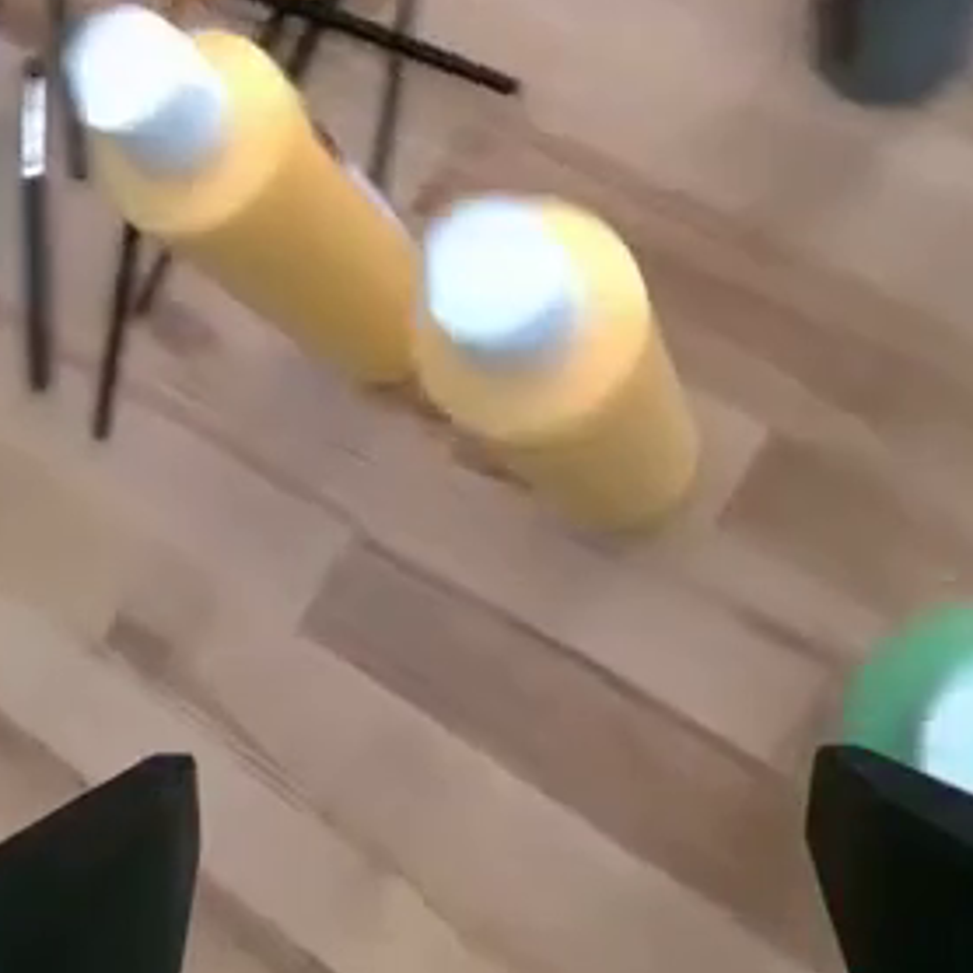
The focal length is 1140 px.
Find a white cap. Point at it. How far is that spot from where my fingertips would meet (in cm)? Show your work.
Where the fingertips would meet: at (531, 790), depth ≈ 10.9 cm
White cap: at (141, 75), depth ≈ 23.4 cm
Forward = object depth - fingertip depth = 23.4 - 10.9 = 12.5 cm
Right of the fingertips ≈ -6.9 cm
Down from the fingertips ≈ -12.7 cm
Straight-line distance = sqrt(forward^2 + right^2 + down^2) = sqrt(12.5^2 + (-6.9)^2 + (-12.7)^2) = 19.1 cm
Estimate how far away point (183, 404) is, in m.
0.41
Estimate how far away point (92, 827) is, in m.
0.09
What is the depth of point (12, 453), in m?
0.43
